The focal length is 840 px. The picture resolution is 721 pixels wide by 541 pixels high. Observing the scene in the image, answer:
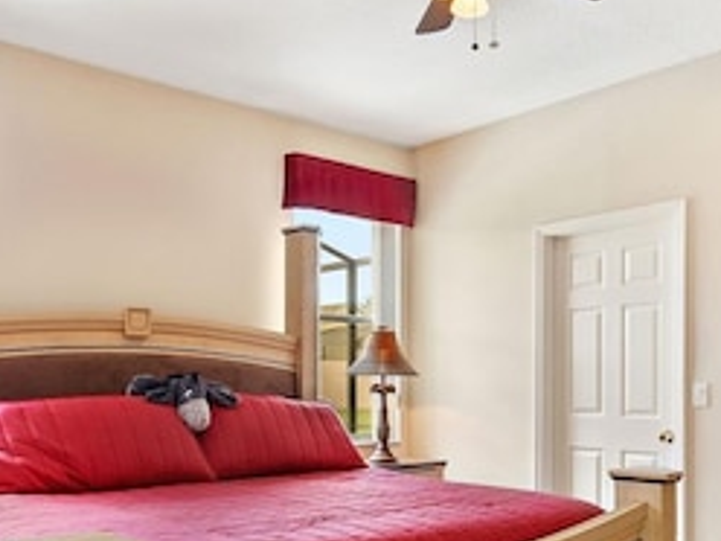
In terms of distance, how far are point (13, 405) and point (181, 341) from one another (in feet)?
3.76

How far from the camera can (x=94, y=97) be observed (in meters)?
4.14

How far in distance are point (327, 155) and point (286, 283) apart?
0.93 m

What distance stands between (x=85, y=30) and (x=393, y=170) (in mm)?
2275

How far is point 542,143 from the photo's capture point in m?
4.85

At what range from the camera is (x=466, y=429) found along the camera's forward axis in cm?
502

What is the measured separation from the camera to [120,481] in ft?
9.77

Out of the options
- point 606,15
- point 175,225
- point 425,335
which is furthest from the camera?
point 425,335

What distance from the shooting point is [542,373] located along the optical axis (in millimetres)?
4702

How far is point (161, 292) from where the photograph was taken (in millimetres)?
4266

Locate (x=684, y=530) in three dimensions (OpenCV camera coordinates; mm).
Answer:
(1536, 1250, 3925)

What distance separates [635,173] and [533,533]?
2459 millimetres

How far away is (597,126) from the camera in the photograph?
4.58m

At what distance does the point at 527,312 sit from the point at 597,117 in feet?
3.57

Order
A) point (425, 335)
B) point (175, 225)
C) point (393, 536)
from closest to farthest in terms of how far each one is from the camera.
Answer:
point (393, 536)
point (175, 225)
point (425, 335)

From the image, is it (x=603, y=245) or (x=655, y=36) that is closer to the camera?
(x=655, y=36)

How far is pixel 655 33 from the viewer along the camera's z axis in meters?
3.89

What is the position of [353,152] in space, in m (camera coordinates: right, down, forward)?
(-0.06, -0.69, 5.31)

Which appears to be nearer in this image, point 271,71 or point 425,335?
point 271,71

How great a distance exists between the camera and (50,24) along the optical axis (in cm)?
370

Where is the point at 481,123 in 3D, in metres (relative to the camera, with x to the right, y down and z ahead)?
(0.70, -0.83, 5.13)

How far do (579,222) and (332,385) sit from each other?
174 centimetres
